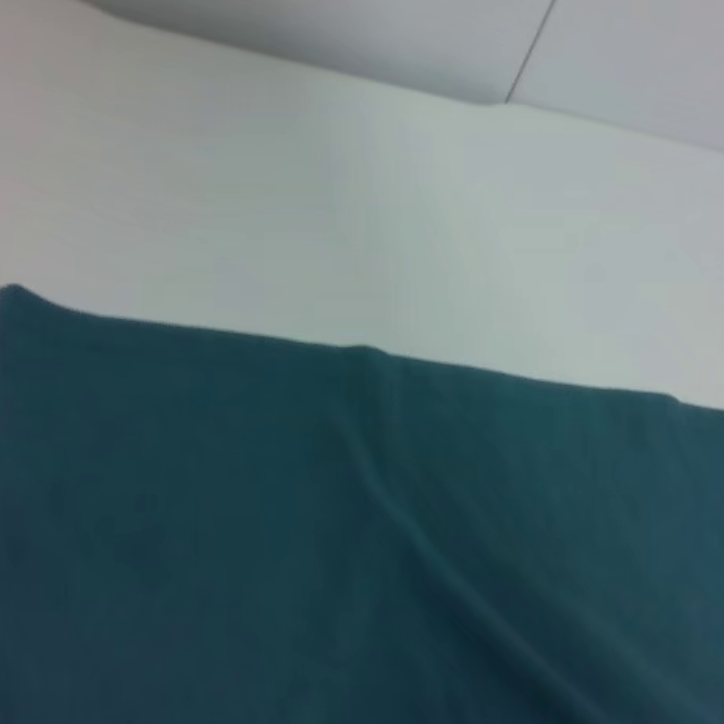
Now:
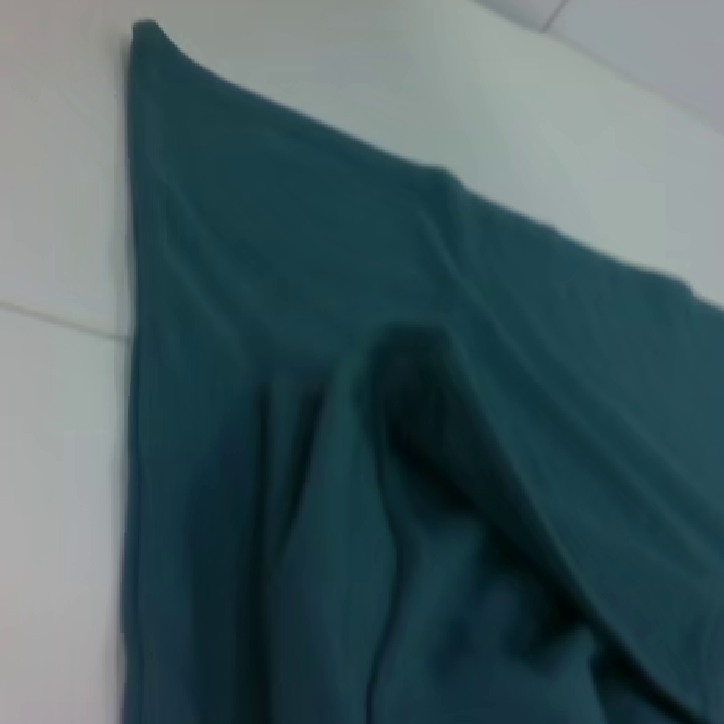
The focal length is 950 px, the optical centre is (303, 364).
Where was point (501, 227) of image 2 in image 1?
[436, 393]
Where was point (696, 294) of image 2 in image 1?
[683, 400]
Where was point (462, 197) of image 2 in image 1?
[388, 372]
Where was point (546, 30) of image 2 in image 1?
[507, 100]
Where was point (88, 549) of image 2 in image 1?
out of view
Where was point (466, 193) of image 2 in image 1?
[395, 360]
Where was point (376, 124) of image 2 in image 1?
[289, 304]
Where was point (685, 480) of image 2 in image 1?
[661, 688]
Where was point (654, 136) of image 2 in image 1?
[638, 190]
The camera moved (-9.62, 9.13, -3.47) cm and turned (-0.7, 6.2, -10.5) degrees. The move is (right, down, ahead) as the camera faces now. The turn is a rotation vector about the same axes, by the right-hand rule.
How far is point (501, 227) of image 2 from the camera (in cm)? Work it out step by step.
In image 1: (436, 393)
Lens distortion: small
Corrected for the turn = (436, 393) rotated by (0.7, -6.2, 10.5) degrees = (327, 395)
Shift in x = 327 - 501 = -174 px
Pixels from centre = 327 - 303 = 24 px
Depth = (focal length · move right - pixels from centre · move ahead) / shift = (950 · (-9.62) - 24 · (-3.47)) / (-174) = (-9139 - (-83.28)) / (-174) = -9055.72 / (-174) = 52.0 cm
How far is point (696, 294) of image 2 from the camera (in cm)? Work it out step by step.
In image 1: (683, 400)
Lens distortion: small
Corrected for the turn = (683, 400) rotated by (0.7, -6.2, 10.5) degrees = (557, 444)
Shift in y = 444 - 294 = 150 px
Pixels from centre = 444 - 364 = 80 px
Depth = (focal length · move down - pixels from centre · move ahead) / shift = (950 · 9.13 - 80 · (-3.47)) / 150 = (8673.5 - (-277.6)) / 150 = 8951.1 / 150 = 59.7 cm
